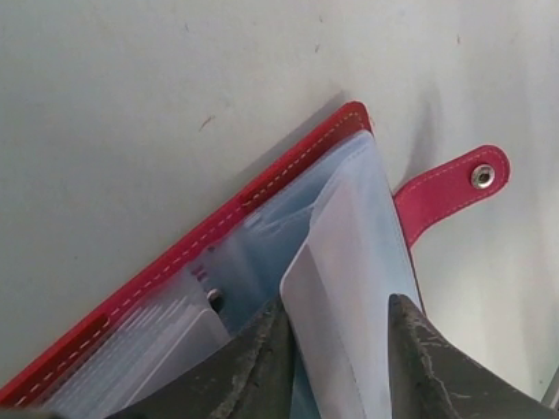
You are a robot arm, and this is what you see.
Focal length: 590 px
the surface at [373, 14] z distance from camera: 19.6cm
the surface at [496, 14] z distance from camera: 27.2cm
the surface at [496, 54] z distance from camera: 27.3cm
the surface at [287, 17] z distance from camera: 16.5cm
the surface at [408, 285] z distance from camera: 19.0cm
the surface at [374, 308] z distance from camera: 16.6cm
